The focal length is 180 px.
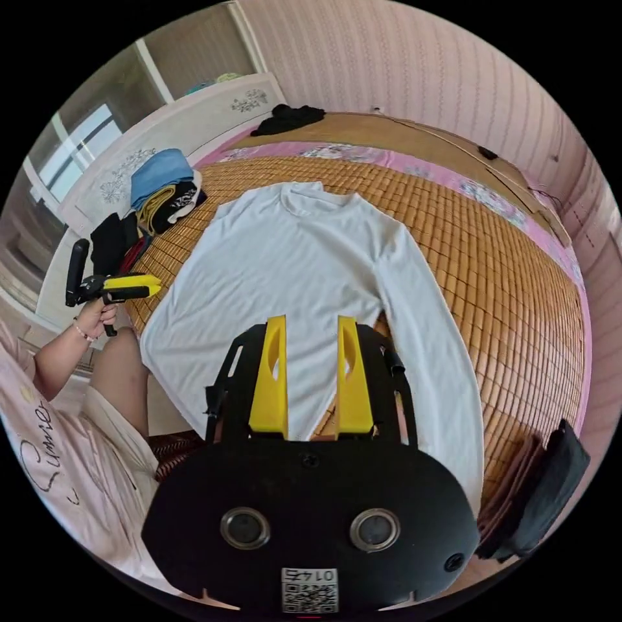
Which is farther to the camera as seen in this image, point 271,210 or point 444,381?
point 271,210

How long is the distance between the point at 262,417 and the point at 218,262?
356 mm

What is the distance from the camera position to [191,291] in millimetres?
321

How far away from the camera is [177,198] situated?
38.2 centimetres

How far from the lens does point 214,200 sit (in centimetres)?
43.9

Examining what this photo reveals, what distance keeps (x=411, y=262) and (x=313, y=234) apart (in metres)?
0.18

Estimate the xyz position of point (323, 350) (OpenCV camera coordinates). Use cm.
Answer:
(1.4, 4.1, 24.2)

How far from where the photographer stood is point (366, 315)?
247 mm

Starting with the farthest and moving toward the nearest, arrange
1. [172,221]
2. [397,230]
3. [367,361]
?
[172,221]
[397,230]
[367,361]

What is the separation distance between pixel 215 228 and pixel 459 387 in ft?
1.83

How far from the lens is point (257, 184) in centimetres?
43.0

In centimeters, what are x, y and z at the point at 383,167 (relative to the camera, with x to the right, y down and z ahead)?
(19.9, -42.9, 38.5)

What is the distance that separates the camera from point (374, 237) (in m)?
0.29

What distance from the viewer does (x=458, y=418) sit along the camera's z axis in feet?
0.58

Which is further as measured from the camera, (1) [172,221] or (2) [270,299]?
(1) [172,221]

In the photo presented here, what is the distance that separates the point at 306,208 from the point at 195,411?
0.44 meters

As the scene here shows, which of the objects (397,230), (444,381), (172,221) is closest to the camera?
(444,381)

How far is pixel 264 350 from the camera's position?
8.7 cm

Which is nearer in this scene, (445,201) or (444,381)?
(444,381)

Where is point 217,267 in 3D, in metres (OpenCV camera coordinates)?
(-0.192, -0.105, 0.328)

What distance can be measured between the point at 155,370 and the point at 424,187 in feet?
2.44

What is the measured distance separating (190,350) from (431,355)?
1.257 ft

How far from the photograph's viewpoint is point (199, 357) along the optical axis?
0.881 ft
